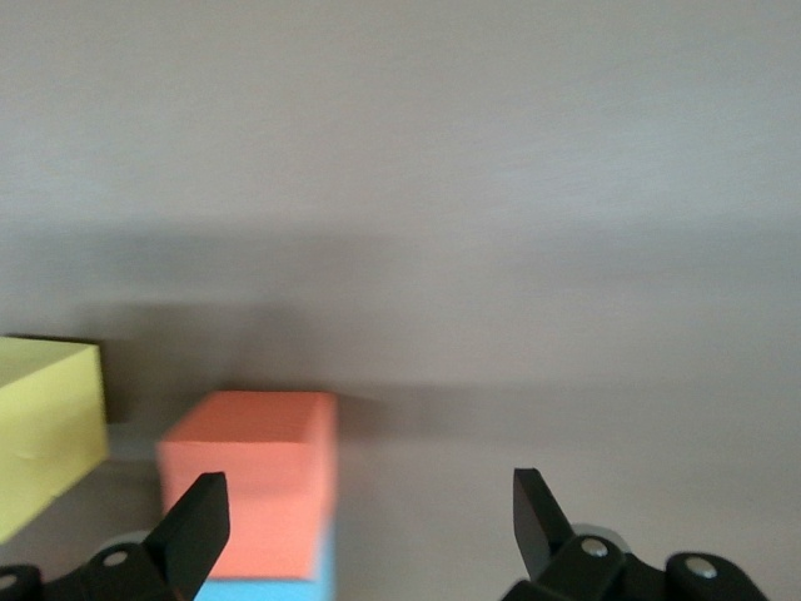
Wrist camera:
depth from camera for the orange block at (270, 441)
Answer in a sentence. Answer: The depth is 7.5 inches.
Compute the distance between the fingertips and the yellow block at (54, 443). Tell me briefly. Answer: approx 5.8 inches
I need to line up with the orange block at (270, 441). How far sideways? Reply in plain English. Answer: 1.6 inches to the left to line up with the orange block at (270, 441).
